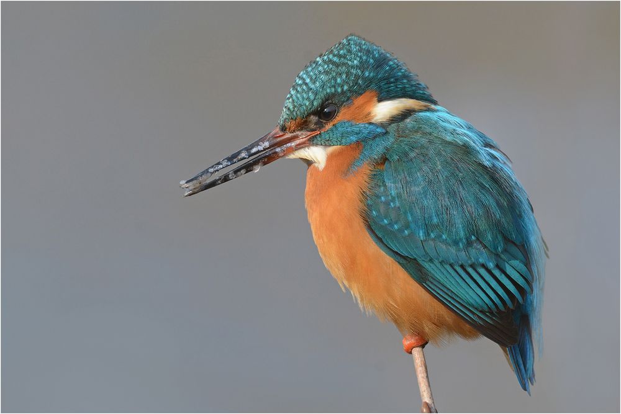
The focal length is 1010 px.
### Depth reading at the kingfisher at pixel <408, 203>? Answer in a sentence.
Looking through the camera, the kingfisher at pixel <408, 203> is about 30.7 centimeters away.

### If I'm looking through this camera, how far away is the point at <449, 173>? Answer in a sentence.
Looking through the camera, the point at <449, 173> is about 30.6 centimeters away.

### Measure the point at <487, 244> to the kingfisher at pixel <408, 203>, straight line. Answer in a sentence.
The estimated distance from the kingfisher at pixel <408, 203> to the point at <487, 244> is 2.7 centimeters.

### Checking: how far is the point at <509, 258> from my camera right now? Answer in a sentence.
The range from the camera to the point at <509, 258> is 30.7 centimeters.

